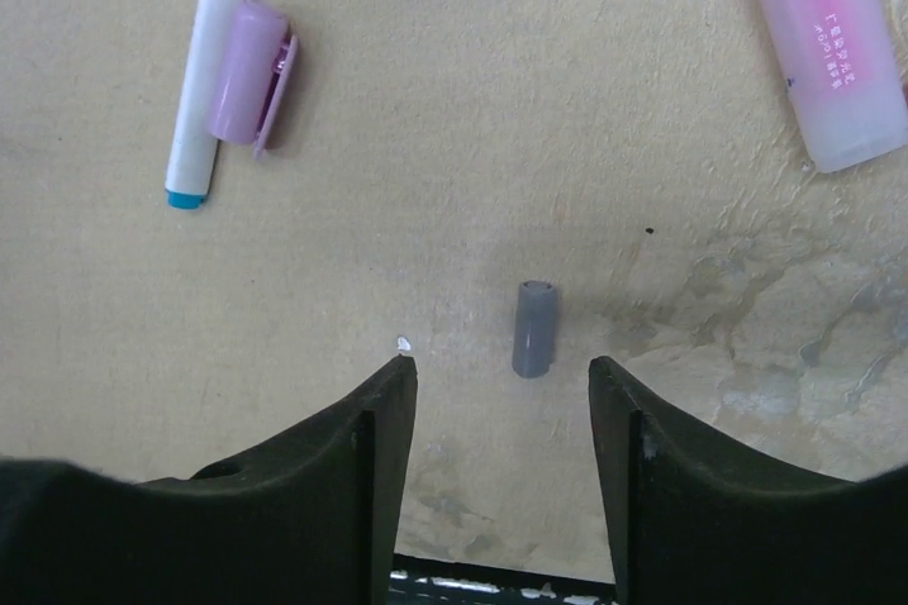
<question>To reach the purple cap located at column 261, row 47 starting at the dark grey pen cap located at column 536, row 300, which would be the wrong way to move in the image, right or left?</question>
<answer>right</answer>
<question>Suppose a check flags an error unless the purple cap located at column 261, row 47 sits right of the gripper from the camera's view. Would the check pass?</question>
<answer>no</answer>
